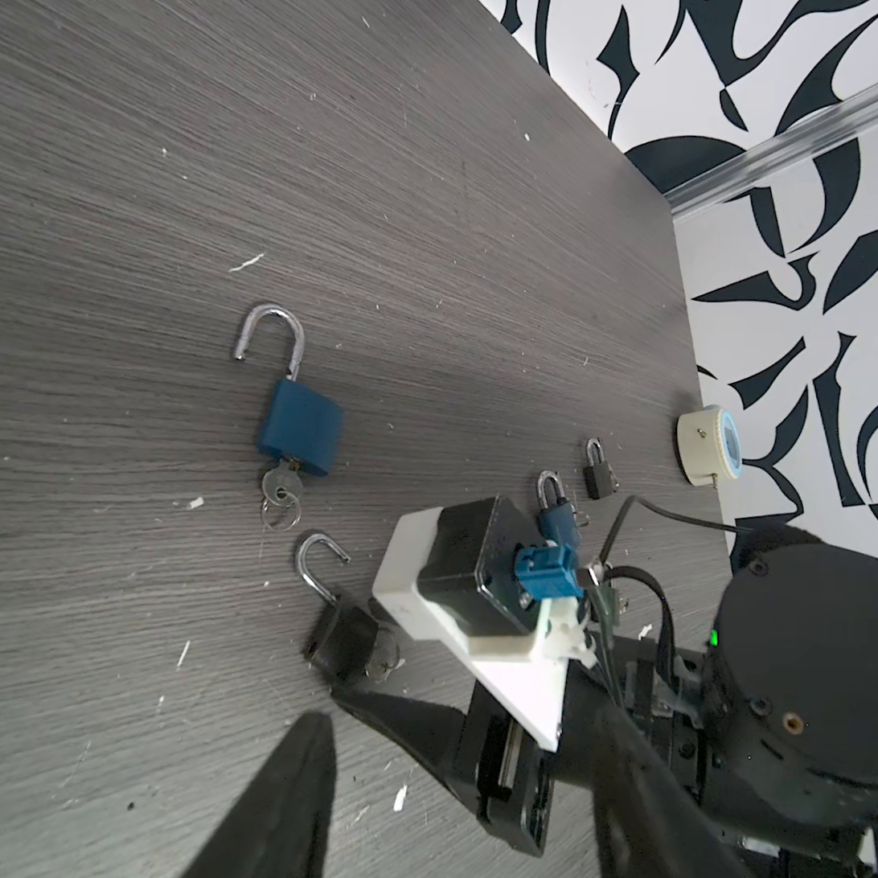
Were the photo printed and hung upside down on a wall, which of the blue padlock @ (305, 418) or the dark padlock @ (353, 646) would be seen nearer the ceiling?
the dark padlock
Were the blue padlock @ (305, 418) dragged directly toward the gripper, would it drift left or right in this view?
right
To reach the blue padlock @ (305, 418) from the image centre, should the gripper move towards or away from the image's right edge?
away from
